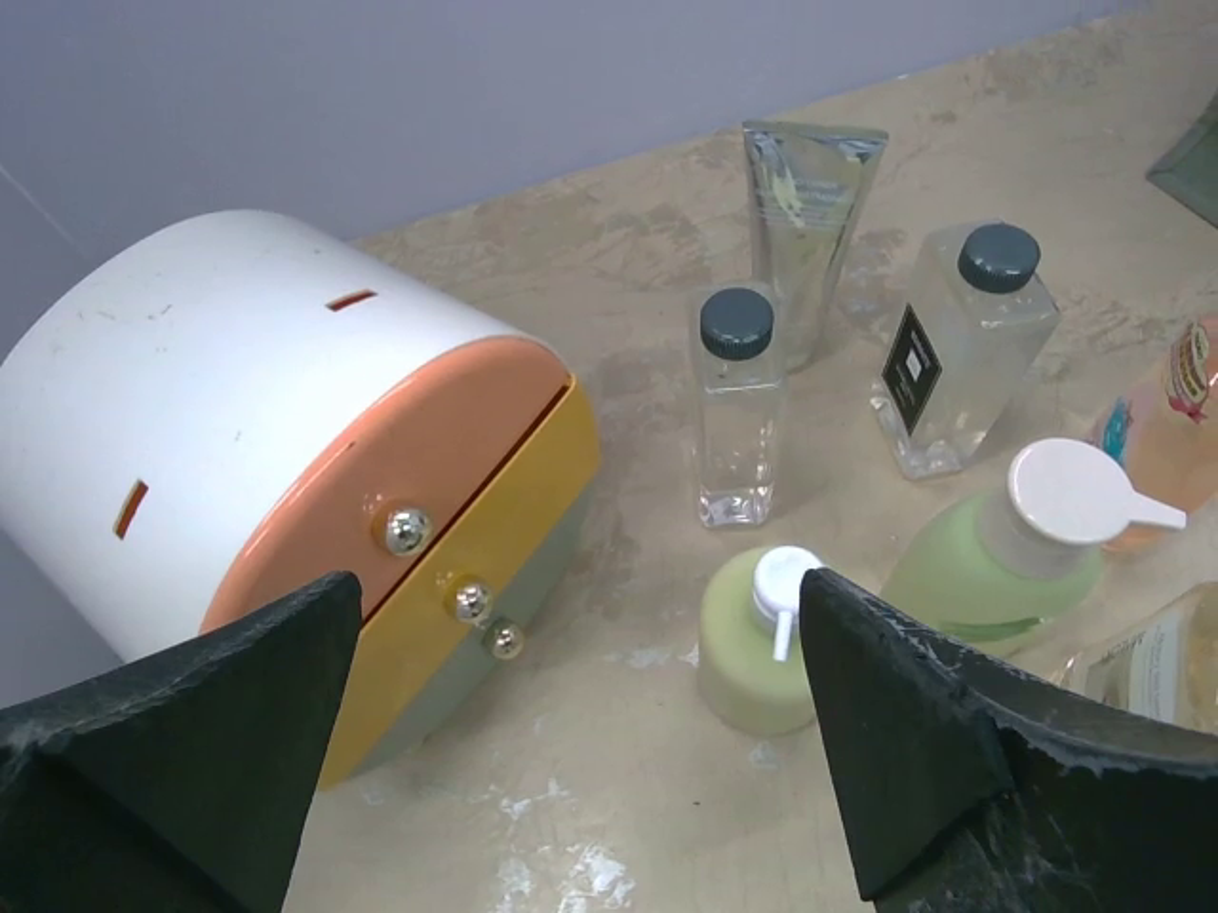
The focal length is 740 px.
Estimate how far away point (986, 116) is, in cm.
66.2
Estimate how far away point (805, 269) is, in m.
0.465
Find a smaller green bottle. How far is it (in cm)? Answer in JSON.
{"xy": [1009, 560], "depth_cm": 32.1}
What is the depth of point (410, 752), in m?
0.450
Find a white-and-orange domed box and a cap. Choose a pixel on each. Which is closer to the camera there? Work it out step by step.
White-and-orange domed box: at (248, 413), depth ~ 26.8 cm
Cap: at (1000, 255), depth ~ 35.9 cm
Compare the depths: 26.8 < 35.9
Closer: white-and-orange domed box
